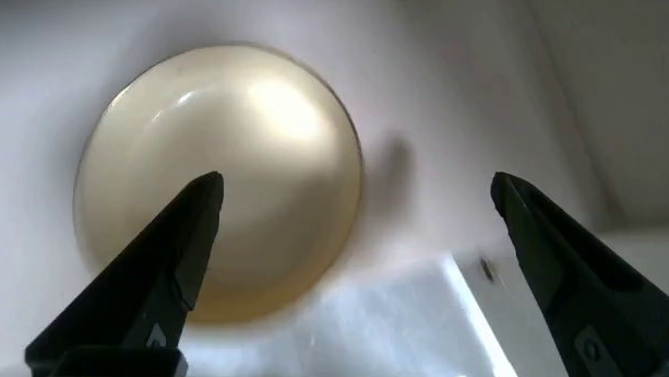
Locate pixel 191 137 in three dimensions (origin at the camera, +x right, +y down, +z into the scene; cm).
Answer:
(-7.8, -2.8, 19.4)

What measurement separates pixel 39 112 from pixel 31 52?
1.28 inches

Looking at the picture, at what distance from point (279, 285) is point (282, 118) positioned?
0.092m

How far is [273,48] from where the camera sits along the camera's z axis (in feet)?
0.651

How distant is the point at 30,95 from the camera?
7.70 inches

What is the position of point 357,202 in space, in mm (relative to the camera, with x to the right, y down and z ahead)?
(13, 8, 195)

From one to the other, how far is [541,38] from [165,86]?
0.669ft

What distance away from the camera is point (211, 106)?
0.193m

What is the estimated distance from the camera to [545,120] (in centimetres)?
19.0

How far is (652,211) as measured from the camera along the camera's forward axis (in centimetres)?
16.9

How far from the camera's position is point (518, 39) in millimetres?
193

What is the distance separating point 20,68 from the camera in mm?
195

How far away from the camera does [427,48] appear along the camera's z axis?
0.196 meters

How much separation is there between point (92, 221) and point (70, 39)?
0.102 m

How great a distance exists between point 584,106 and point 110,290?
0.219 meters

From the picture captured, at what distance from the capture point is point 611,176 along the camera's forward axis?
18.5 centimetres

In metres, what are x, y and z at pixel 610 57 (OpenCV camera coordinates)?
(0.131, -0.062, 0.169)

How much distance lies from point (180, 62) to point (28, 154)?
0.327ft
